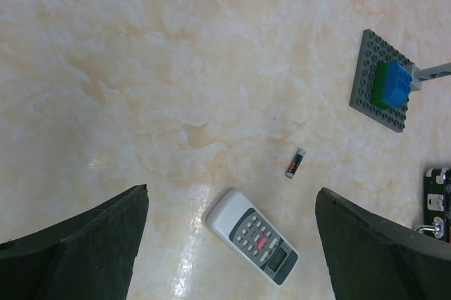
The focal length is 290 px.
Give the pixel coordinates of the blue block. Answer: [397, 83]
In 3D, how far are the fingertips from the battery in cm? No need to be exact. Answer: 24 cm
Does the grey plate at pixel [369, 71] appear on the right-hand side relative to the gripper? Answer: yes
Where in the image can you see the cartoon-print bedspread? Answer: not found
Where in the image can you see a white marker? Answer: not found
